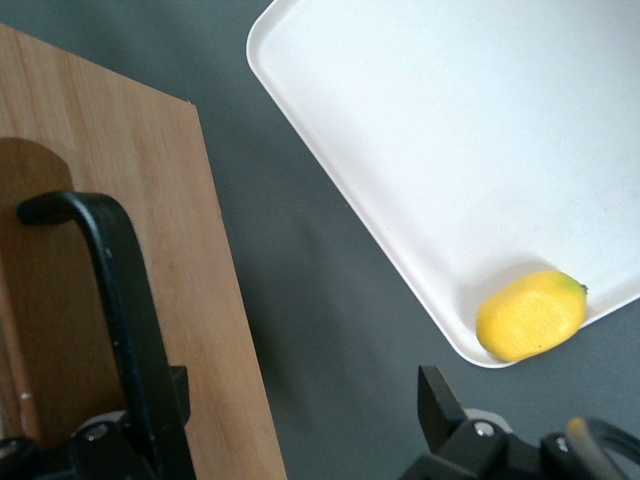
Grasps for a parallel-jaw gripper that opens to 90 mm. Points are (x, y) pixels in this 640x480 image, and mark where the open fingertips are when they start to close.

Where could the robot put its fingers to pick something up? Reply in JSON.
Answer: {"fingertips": [[478, 280], [576, 342]]}

